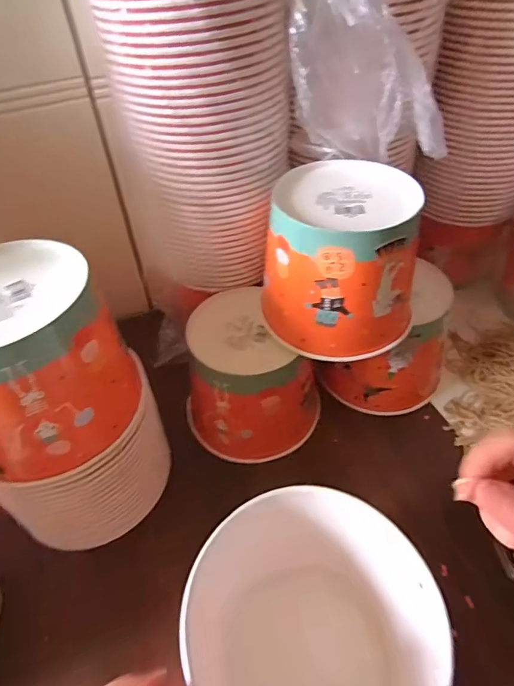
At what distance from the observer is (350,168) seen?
1.397ft

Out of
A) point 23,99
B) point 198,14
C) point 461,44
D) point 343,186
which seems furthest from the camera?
point 23,99

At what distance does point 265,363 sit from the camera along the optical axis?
0.451 meters

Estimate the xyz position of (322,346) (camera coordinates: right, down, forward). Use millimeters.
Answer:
(63, 2, 430)

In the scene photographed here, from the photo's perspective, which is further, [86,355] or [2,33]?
[2,33]

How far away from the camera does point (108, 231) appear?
0.901 m

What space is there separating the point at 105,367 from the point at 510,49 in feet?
1.677

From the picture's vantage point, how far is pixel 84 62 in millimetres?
449

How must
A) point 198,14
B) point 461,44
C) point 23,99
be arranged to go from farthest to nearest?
point 23,99, point 461,44, point 198,14

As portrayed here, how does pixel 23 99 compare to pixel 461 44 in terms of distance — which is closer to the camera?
pixel 461 44

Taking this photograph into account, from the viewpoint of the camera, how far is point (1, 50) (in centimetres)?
73.3

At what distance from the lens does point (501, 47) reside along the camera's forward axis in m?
0.448

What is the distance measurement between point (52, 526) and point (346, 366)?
34.8 centimetres

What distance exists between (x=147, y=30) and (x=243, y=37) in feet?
0.249

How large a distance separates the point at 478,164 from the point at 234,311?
0.353m

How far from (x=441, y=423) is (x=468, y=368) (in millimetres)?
92

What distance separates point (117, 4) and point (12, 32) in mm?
601

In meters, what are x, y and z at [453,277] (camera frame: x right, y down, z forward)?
(0.288, -0.097, 0.651)

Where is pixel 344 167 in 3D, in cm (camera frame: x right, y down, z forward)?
(8.6, -17.4, 42.8)

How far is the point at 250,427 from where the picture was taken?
48.2 centimetres

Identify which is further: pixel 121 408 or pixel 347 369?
pixel 347 369

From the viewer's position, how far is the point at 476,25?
0.450 metres

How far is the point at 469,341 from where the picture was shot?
654 millimetres
